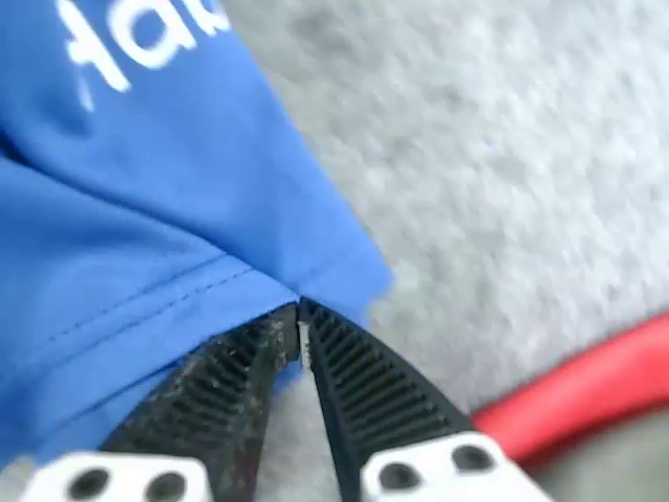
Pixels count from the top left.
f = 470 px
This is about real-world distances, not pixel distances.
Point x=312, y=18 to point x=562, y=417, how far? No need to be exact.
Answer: approximately 15 centimetres
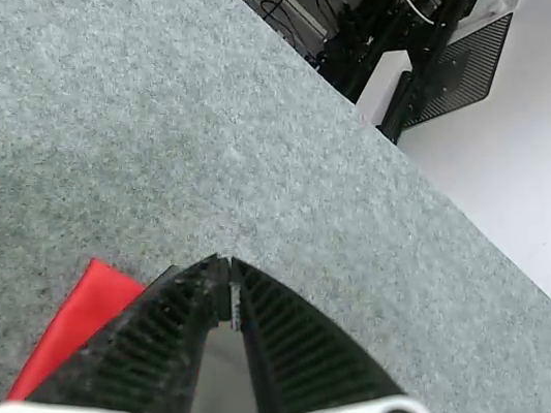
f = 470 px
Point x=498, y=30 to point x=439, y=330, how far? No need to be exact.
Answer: approximately 88 centimetres
